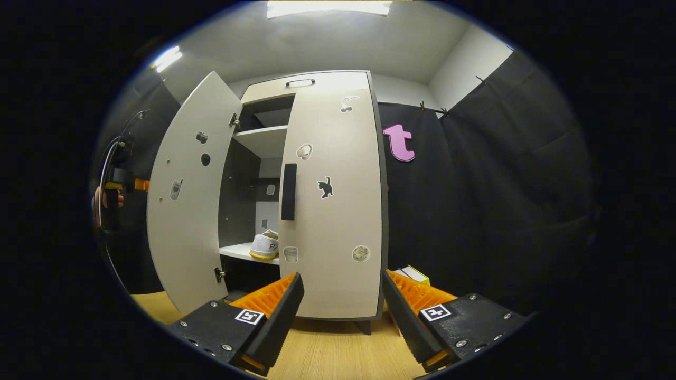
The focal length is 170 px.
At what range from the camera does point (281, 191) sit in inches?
15.84

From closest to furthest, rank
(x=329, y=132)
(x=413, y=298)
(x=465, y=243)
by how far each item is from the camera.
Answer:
(x=413, y=298)
(x=329, y=132)
(x=465, y=243)

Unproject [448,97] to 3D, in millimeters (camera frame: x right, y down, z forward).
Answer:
(1251, -1253, 1307)

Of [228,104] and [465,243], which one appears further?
[465,243]

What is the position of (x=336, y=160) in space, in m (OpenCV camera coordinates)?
(-0.005, -0.098, 0.425)

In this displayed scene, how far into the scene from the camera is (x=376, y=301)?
13.81 inches

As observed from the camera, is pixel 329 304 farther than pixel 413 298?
Yes

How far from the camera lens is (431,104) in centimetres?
155.9

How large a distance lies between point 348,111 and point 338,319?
2.270 feet

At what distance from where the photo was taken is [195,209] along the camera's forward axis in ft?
1.083

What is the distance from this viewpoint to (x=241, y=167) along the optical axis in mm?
584

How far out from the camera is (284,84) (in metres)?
0.503

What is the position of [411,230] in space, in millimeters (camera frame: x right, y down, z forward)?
(384, 219, 817)

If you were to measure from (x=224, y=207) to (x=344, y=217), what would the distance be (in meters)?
0.417

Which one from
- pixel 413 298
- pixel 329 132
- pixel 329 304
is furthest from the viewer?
pixel 329 132

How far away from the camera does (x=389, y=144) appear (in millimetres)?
929

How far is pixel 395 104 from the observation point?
101.6cm

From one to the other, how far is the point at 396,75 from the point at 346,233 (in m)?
2.436

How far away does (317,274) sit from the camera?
0.370 meters

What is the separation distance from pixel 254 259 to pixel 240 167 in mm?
398

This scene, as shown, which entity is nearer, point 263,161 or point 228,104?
point 228,104

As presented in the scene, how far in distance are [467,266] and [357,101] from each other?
40.61 inches

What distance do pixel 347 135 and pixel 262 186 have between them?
0.511 metres
